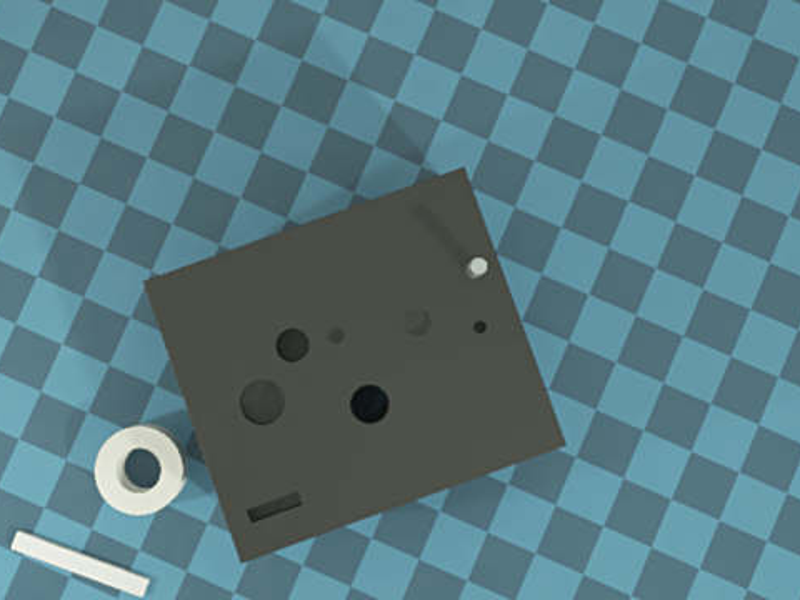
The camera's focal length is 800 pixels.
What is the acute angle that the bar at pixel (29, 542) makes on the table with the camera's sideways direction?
20°
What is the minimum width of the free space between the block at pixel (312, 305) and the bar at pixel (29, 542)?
8.3 centimeters
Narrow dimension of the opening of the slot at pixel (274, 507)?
0.9 centimeters
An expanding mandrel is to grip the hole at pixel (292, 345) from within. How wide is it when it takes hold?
2.1 centimeters
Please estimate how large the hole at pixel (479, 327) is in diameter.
0.8 centimeters
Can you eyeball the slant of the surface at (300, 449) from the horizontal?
0°
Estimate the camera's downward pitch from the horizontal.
86°
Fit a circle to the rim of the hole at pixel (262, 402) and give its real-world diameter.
2.8 centimeters
